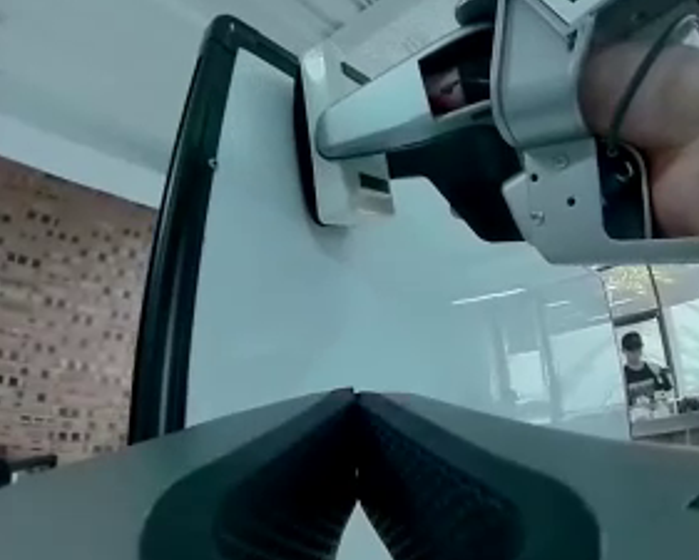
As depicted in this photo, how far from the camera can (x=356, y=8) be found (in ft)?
4.51

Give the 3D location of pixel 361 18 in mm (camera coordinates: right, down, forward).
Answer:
(47, -1112, 1366)

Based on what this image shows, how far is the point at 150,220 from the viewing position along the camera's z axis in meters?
2.24

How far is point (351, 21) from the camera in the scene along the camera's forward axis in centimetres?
141.8

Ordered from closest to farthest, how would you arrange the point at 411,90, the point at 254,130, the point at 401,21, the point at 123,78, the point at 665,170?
the point at 665,170 → the point at 411,90 → the point at 254,130 → the point at 401,21 → the point at 123,78

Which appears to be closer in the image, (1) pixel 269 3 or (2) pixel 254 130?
(2) pixel 254 130

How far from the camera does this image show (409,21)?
1232mm

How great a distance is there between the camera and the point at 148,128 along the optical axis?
2.16 meters

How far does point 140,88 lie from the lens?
5.923ft

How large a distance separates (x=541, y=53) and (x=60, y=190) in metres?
2.47

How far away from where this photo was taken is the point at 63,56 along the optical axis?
1499mm

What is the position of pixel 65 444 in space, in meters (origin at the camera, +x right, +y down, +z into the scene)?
(-1.444, 0.910, 1.703)

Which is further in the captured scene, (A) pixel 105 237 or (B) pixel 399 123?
(A) pixel 105 237

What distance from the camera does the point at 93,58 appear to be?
1.55 m

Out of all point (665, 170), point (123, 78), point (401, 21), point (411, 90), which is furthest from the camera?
point (123, 78)

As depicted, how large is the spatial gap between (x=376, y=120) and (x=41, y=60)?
240.8 cm

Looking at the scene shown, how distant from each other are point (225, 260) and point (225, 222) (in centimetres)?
2.1

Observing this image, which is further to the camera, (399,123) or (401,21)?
(401,21)

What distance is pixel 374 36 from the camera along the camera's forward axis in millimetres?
1306

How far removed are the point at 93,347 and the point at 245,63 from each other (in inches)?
86.74

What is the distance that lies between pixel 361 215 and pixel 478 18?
0.13 metres

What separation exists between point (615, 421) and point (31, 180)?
2749 millimetres

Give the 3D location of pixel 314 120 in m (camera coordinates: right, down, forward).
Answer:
(-0.022, -0.096, 0.214)
